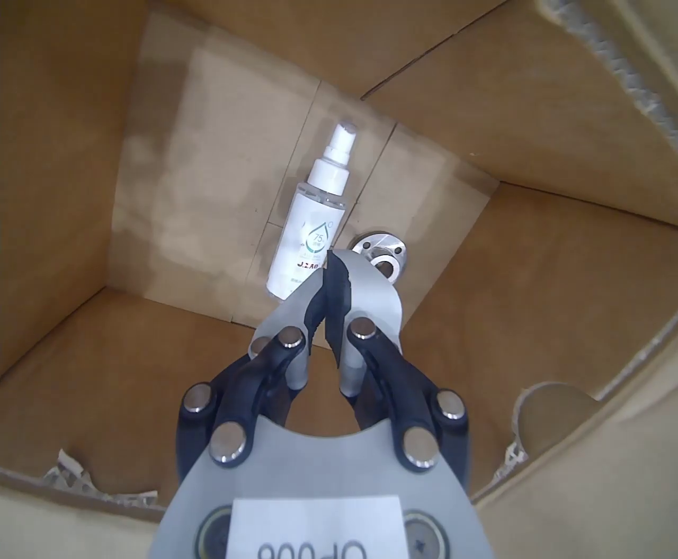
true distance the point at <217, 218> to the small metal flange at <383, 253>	137 millimeters
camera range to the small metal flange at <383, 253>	210 millimeters
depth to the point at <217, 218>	204 millimeters
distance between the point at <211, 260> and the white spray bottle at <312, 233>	99 millimeters
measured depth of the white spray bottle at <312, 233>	180 millimeters
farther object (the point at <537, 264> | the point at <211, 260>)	the point at <211, 260>
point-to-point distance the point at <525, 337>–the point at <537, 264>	49 millimeters
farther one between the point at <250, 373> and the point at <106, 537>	the point at <106, 537>
